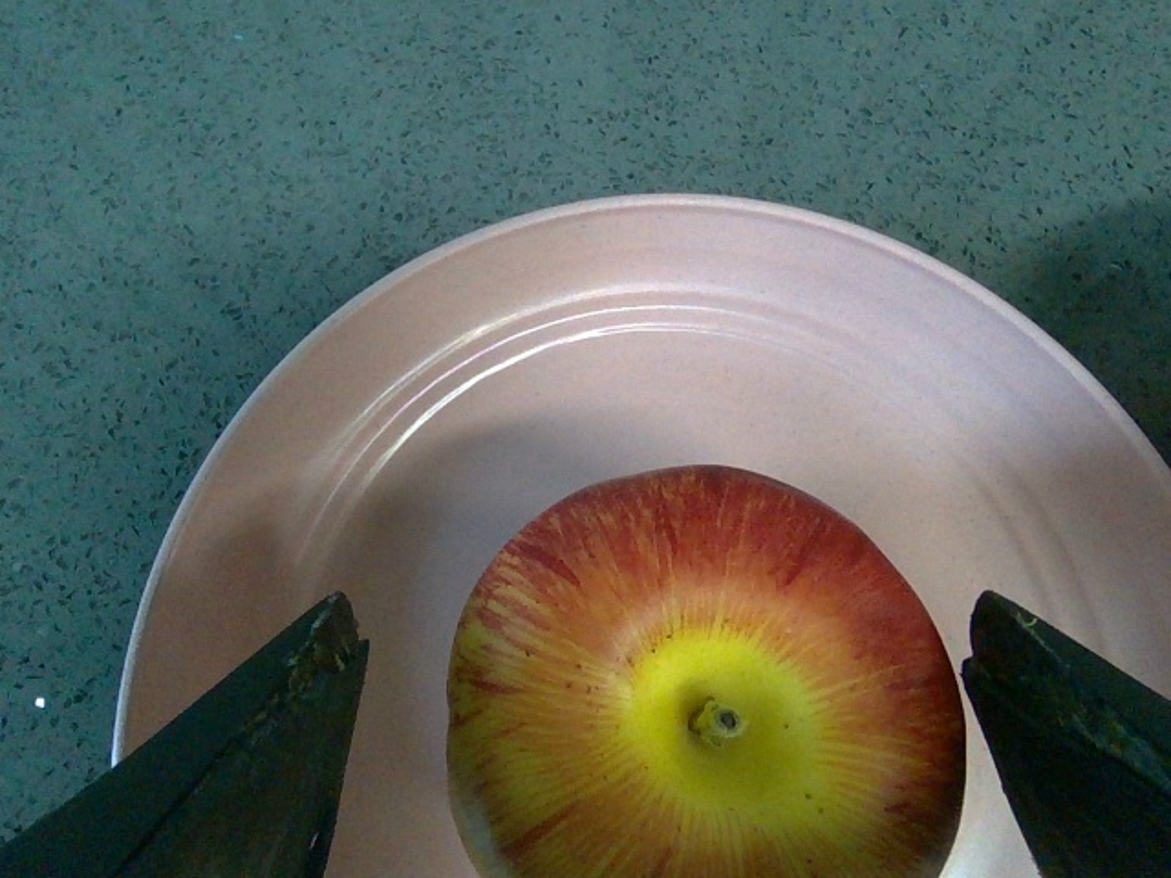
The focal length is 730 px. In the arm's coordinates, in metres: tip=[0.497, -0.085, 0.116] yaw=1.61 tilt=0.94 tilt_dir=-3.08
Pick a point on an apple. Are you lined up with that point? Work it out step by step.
Apple: at (701, 685)
Spot straight below the gripper: (649, 603)
Gap right in the picture: about 0.006 m
Gap up in the picture: about -0.011 m
Picture right, in the arm's axes = (cos(yaw), sin(yaw)) = (cos(1.61), sin(1.61)) = (-0.039, 0.999)
Picture up, in the arm's axes = (-sin(yaw), cos(yaw)) = (-0.999, -0.039)
Move = gap right * picture right + gap up * picture up = 0.006 * (-0.039, 0.999) + (-0.011) * (-0.999, -0.039) = (0.011, 0.006) m
Goal = tip + move = (0.497, -0.085) + (0.011, 0.006) = (0.508, -0.079) m
Distance to move = sqrt(0.011^2 + 0.006^2) = 0.013 m
Lined up (within 0.02 m)? 0.013 < 0.02, so yes
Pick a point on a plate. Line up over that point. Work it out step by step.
Plate: at (575, 346)
Spot straight below the gripper: (649, 603)
Gap right in the picture: about -0.012 m
Gap up in the picture: about 0.069 m
Picture right, in the arm's axes = (cos(yaw), sin(yaw)) = (cos(1.61), sin(1.61)) = (-0.039, 0.999)
Picture up, in the arm's axes = (-sin(yaw), cos(yaw)) = (-0.999, -0.039)
Move = gap right * picture right + gap up * picture up = -0.012 * (-0.039, 0.999) + 0.069 * (-0.999, -0.039) = (-0.068, -0.015) m
Goal = tip + move = (0.497, -0.085) + (-0.068, -0.015) = (0.429, -0.100) m
Distance to move = sqrt((-0.068)^2 + (-0.015)^2) = 0.070 m
Lined up already (within 0.02 m)? 0.070 >= 0.02, so no
